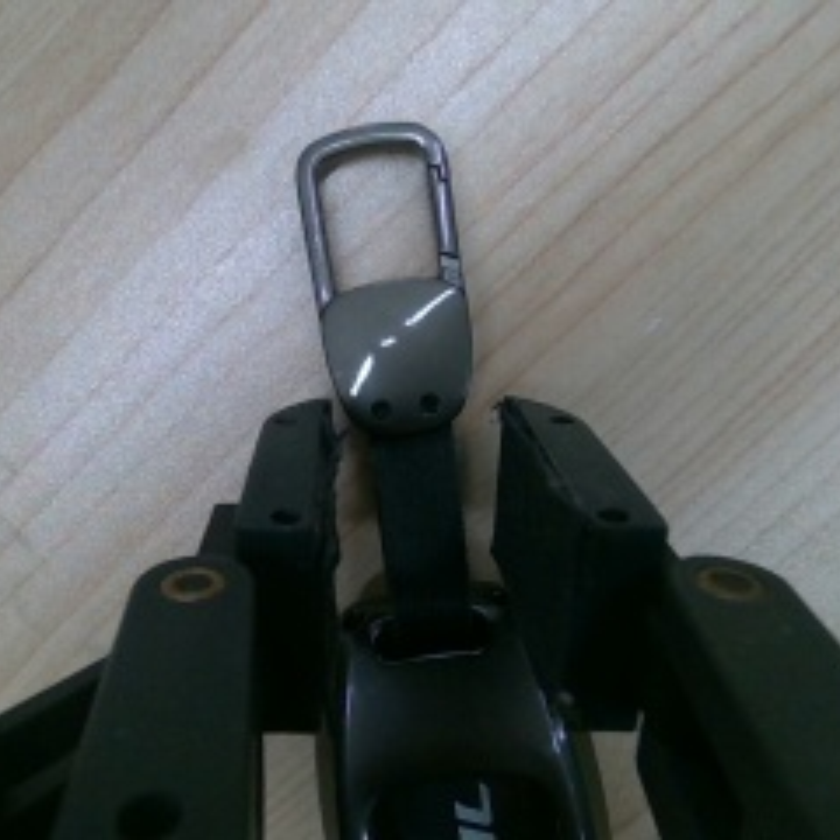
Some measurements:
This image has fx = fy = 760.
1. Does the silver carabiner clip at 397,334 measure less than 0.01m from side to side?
no
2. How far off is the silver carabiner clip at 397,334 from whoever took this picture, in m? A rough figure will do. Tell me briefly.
The silver carabiner clip at 397,334 has a depth from the camera of 0.09m.
